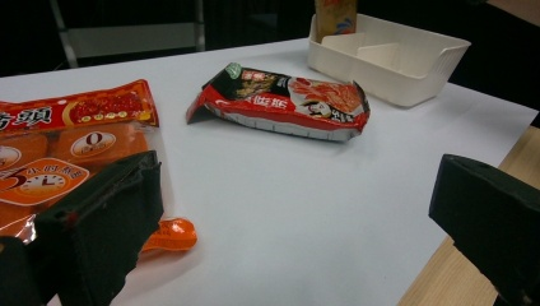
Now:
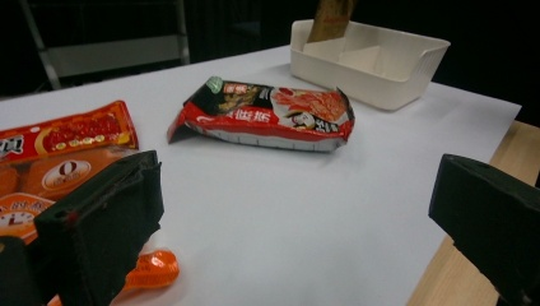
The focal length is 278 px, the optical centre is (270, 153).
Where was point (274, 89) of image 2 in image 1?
[291, 79]
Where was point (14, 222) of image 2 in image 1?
[47, 183]
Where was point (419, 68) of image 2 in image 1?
[437, 66]
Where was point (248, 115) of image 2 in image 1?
[266, 101]
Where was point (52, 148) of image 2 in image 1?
[78, 120]
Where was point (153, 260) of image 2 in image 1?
[173, 227]
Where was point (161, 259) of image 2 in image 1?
[180, 226]
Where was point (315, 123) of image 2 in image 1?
[331, 112]
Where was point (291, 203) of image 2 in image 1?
[303, 187]
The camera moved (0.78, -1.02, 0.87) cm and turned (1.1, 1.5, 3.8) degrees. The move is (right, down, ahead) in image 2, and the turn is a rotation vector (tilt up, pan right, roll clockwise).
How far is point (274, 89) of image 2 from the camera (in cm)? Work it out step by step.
Same point in image 1: (291, 79)
Lens distortion: small
Without the rotation = (291, 79) rotated by (-1.1, -1.5, -3.8) degrees = (279, 84)
Parallax in x = 279 - 274 = 5 px, too small to triangulate
Depth by eye ≈ 38.6 cm
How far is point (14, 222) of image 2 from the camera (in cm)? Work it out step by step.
Same point in image 1: (47, 183)
Lens distortion: small
Without the rotation = (47, 183) rotated by (-1.1, -1.5, -3.8) degrees = (37, 204)
Parallax in x = 37 - 14 = 23 px
Pixels from centre = 37 - 270 = -233 px
Depth = (focal length · move right - pixels from centre · move ahead) / parallax = (278 · 0.78 - (-233) · 0.87) / 23 = (216.84 - (-202.71)) / 23 = 419.55 / 23 = 18.2 cm
